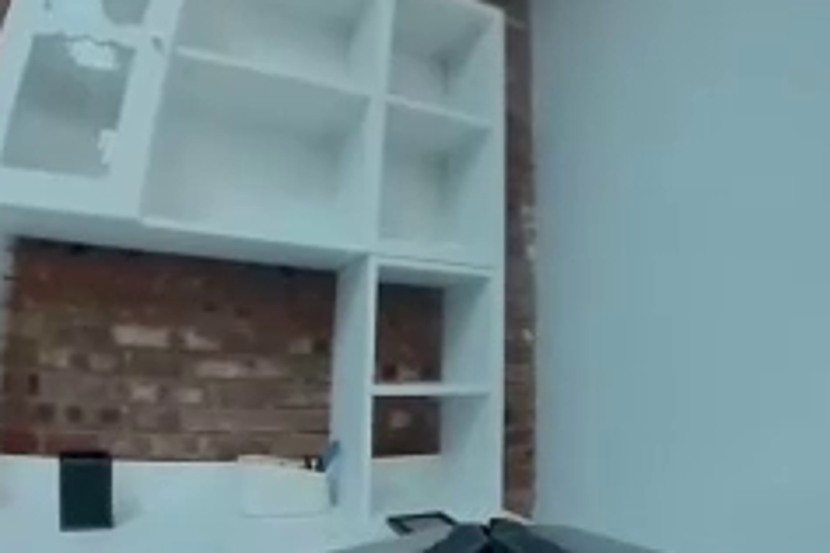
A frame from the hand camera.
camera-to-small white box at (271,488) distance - 35.5 in
